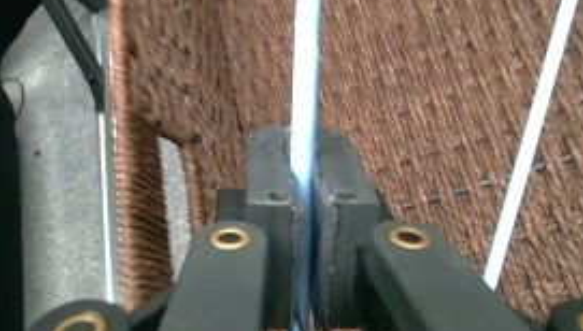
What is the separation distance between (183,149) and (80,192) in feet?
3.361

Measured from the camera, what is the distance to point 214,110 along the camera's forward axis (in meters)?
0.251

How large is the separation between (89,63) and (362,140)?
1.067 metres

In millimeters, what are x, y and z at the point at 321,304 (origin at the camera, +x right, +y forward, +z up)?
(5, 87, -25)

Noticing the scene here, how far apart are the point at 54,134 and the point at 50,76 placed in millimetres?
188

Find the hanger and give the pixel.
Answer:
(306, 41)

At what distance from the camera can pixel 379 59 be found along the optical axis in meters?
0.269

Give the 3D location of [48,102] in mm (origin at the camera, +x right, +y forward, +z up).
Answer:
(-676, 1230, 176)

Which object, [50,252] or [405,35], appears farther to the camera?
[50,252]

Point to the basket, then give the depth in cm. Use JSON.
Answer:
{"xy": [435, 95], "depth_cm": 25.2}

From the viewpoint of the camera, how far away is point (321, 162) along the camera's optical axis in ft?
0.308

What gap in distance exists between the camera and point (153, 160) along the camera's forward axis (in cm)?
17.9

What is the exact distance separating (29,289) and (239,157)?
106.1cm

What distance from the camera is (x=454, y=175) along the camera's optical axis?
0.783 ft

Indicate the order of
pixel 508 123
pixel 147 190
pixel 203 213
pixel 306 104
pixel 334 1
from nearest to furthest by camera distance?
pixel 306 104 < pixel 147 190 < pixel 203 213 < pixel 508 123 < pixel 334 1

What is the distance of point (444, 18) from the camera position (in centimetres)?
26.2

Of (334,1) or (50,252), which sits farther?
(50,252)

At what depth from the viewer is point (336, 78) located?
0.275 meters

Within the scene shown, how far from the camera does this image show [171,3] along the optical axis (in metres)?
0.239
